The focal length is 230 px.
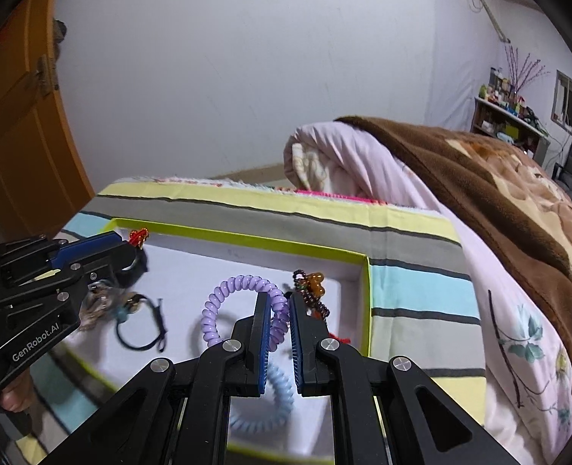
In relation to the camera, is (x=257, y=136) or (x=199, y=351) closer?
(x=199, y=351)

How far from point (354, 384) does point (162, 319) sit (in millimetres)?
166

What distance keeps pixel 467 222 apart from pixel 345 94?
3.514 ft

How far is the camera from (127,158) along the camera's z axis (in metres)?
0.987

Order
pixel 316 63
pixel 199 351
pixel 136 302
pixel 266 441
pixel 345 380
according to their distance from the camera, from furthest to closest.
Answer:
pixel 316 63, pixel 136 302, pixel 199 351, pixel 266 441, pixel 345 380

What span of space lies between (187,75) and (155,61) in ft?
0.611

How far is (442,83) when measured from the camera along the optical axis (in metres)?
1.139

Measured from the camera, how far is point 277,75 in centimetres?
96.0

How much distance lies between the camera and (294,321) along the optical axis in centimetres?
9.4

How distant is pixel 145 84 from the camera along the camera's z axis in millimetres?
788

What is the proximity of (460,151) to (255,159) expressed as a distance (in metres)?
1.015

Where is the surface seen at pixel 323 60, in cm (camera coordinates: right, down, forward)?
(19.9, -88.0, 94.8)

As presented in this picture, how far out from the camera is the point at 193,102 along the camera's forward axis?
93.4 cm

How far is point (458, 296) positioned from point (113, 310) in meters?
0.322

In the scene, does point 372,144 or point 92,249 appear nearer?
point 92,249

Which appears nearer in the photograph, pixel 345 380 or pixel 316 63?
pixel 345 380

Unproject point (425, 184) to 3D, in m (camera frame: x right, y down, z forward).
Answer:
(0.265, -0.092, 0.383)

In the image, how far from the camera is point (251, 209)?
0.895 ft

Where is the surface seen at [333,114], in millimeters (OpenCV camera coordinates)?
(266, -655, 1167)

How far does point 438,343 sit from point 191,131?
1214 millimetres

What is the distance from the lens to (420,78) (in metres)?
1.100

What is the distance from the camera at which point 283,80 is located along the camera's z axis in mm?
982

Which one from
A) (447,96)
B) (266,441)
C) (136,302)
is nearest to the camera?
(266,441)
